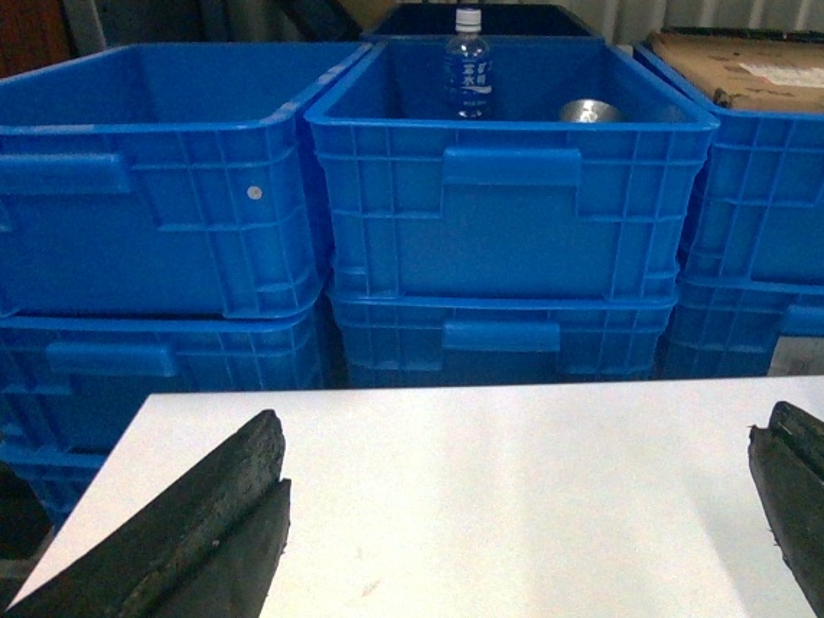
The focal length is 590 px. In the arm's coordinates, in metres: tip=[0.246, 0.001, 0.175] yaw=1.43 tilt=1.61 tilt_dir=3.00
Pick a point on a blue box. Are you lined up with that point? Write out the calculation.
Blue box: at (514, 205)
Spot straight below the gripper: below the picture
Offset right in the picture: about 0.025 m
Offset up in the picture: about 0.361 m
Picture right, in the arm's axes = (cos(yaw), sin(yaw)) = (cos(1.43), sin(1.43)) = (0.140, 0.990)
Picture up, in the arm's axes = (-sin(yaw), cos(yaw)) = (-0.990, 0.140)
Move = offset right * picture right + offset up * picture up = 0.025 * (0.140, 0.990) + 0.361 * (-0.990, 0.140) = (-0.354, 0.075) m
Target = tip + move = (0.246, 0.001) + (-0.354, 0.075) = (-0.108, 0.076) m
Distance to move = sqrt((-0.354)^2 + 0.075^2) = 0.362 m
Lined up (within 0.02 m)? 0.362 >= 0.02, so no
